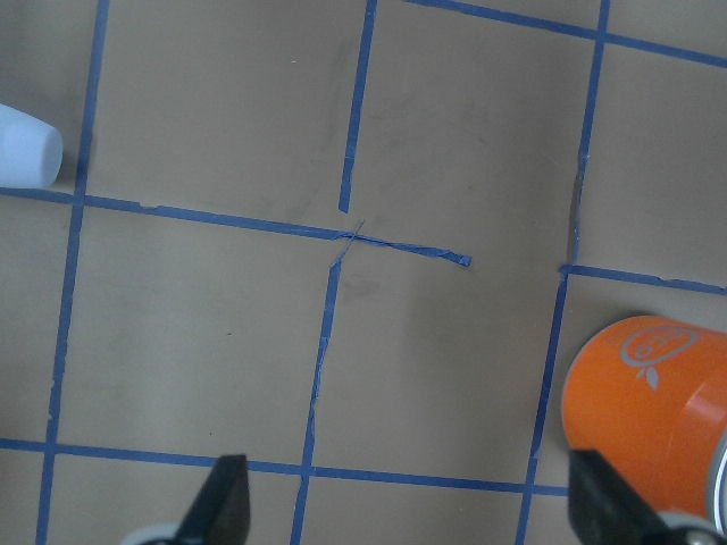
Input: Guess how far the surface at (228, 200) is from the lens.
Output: 50.8 cm
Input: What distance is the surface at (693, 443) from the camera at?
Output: 37.9 cm
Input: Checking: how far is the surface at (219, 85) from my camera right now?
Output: 50.1 cm
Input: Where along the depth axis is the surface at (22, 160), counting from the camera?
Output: 43.8 cm
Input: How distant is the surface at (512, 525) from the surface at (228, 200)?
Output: 44.8 cm
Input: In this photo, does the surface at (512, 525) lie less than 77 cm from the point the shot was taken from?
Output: yes
